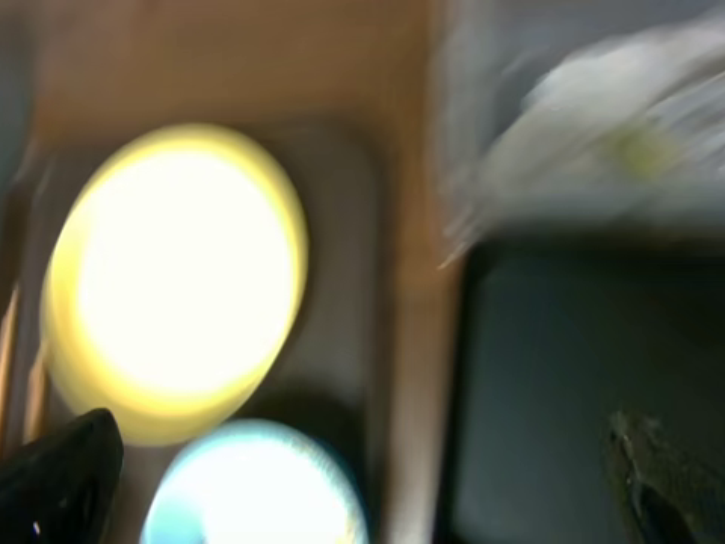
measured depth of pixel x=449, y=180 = 29.0 cm.
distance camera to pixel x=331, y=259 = 30.1 cm.
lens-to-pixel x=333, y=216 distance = 30.5 cm.
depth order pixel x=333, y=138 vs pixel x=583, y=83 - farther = Pixel x=333, y=138.
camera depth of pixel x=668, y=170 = 23.3 cm.
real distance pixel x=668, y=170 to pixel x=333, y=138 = 18.6 cm.
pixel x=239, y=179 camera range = 32.0 cm.
